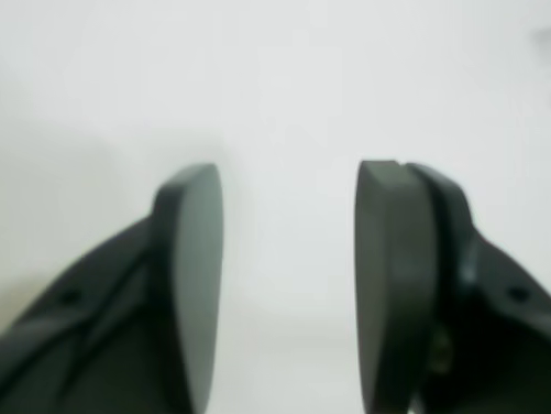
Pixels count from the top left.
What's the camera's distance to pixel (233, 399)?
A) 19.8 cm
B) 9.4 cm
A
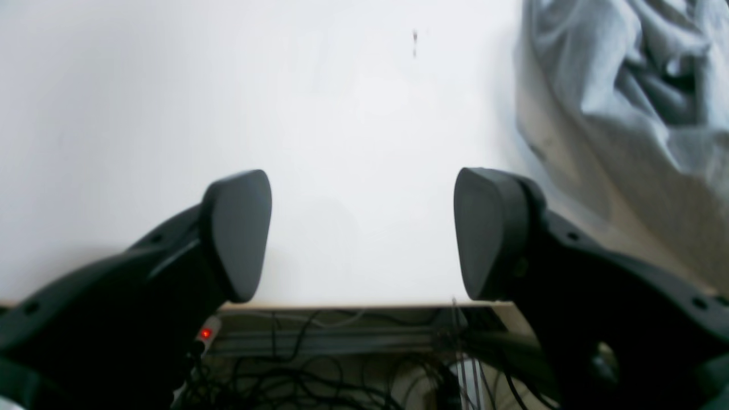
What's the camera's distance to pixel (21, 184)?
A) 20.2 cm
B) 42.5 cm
A
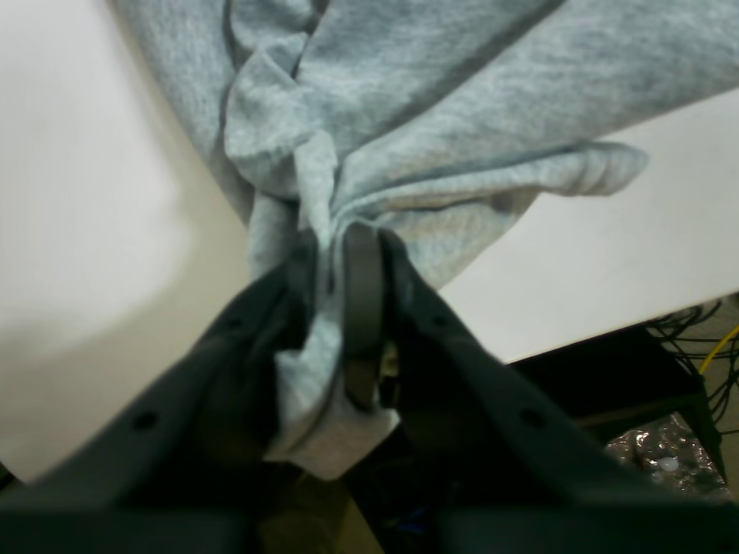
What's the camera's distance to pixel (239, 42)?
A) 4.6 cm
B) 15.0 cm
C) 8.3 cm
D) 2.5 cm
B
